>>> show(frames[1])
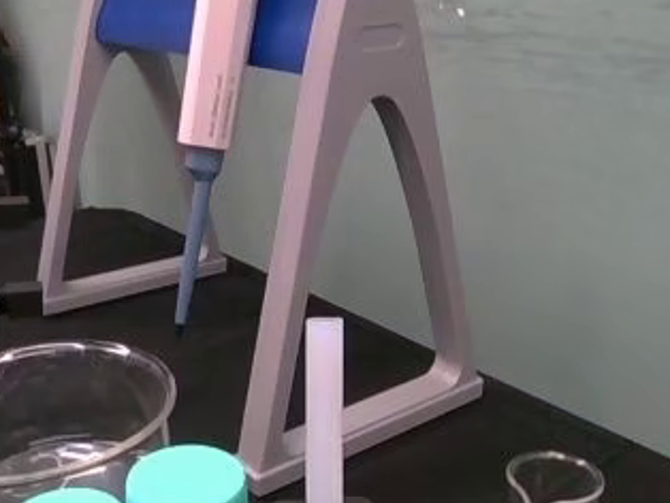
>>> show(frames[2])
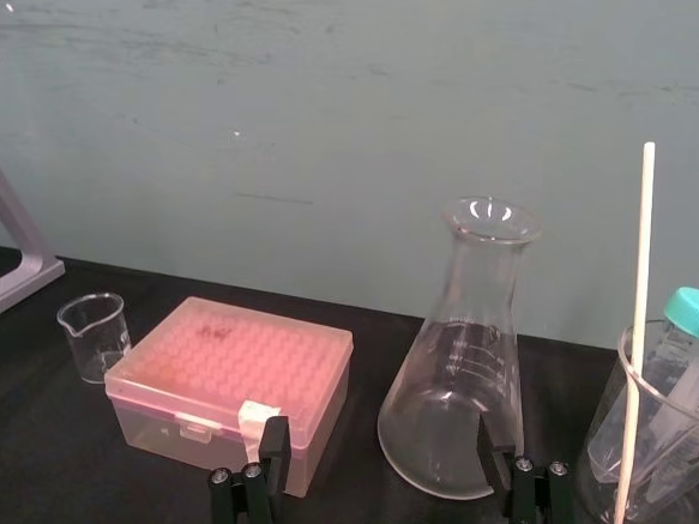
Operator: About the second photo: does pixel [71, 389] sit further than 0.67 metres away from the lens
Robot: No.
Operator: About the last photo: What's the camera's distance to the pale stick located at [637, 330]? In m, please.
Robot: 0.23 metres.
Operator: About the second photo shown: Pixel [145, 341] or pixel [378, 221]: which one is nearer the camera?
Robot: Pixel [145, 341].
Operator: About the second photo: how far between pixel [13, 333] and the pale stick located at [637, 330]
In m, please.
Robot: 0.42 metres.
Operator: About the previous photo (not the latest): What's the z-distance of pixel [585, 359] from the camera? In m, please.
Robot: 0.82 metres.
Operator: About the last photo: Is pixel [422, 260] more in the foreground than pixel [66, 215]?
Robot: Yes.
